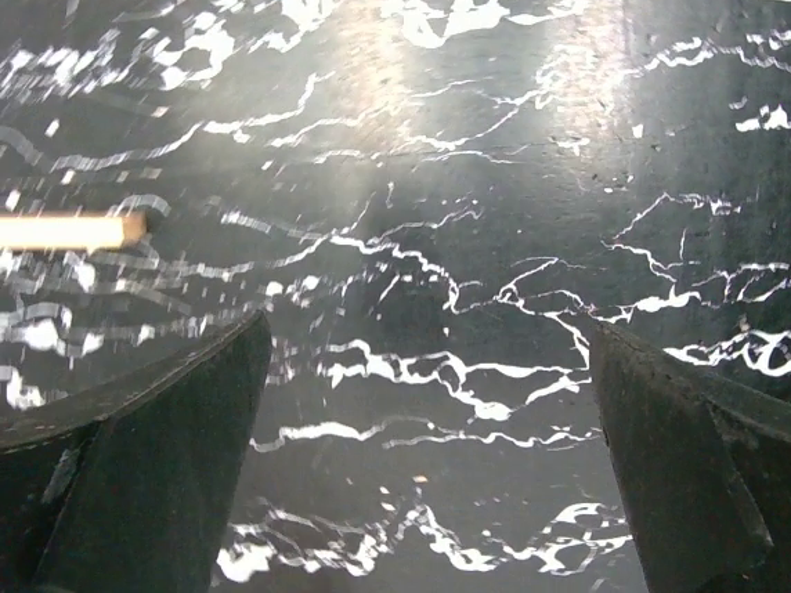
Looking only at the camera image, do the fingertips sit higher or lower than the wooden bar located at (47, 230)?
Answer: lower
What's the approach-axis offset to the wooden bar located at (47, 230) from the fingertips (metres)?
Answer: 0.112 metres
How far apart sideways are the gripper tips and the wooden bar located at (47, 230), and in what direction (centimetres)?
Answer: 20.1 centimetres left
